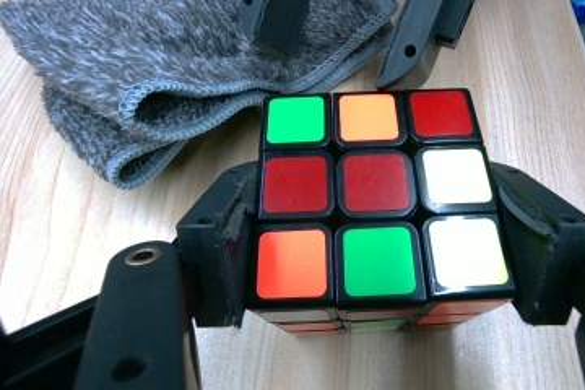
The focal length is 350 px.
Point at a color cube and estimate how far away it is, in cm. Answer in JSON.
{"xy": [379, 257], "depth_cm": 6.9}
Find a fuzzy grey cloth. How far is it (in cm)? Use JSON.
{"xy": [151, 69], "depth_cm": 12.2}
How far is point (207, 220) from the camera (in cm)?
6.7
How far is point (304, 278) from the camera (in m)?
0.068
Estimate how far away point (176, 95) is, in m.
0.124
